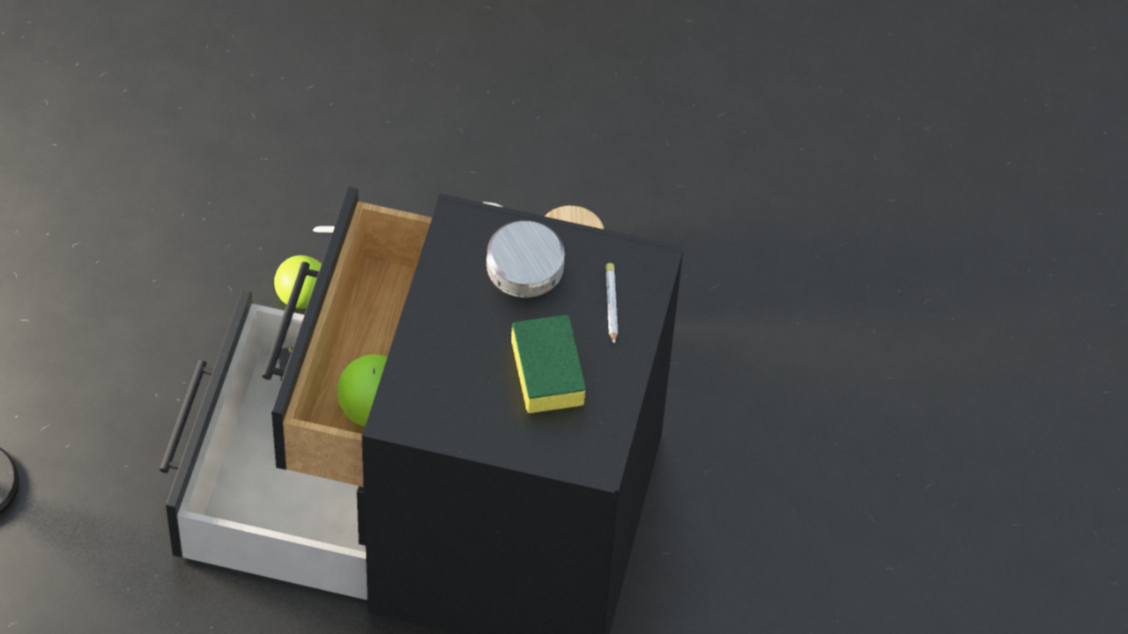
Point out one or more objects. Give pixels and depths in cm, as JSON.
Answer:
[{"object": "pencil", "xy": [612, 301], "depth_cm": 361.2}, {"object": "can", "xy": [525, 259], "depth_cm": 360.7}]

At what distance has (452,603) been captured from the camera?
3.791m

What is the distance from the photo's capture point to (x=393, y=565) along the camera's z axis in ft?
12.298

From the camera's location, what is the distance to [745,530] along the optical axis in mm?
3939

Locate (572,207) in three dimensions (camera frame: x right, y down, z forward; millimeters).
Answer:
(10, -135, 4019)

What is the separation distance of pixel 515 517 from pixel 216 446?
48.1 centimetres

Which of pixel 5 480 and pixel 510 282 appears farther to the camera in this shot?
pixel 5 480

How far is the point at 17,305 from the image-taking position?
4078 mm

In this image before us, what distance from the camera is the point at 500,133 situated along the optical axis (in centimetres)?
424.5

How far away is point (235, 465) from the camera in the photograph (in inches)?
155.61

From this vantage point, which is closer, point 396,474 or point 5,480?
point 396,474

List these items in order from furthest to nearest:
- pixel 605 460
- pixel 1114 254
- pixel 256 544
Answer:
1. pixel 1114 254
2. pixel 256 544
3. pixel 605 460

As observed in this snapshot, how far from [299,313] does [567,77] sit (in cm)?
50.3

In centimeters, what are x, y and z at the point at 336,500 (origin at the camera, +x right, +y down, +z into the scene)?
(-27.3, 22.0, 393.1)

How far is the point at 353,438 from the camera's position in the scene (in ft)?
11.661

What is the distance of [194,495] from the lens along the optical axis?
12.569ft

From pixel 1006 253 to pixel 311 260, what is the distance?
0.883 m

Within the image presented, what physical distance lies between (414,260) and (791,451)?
55.2 cm
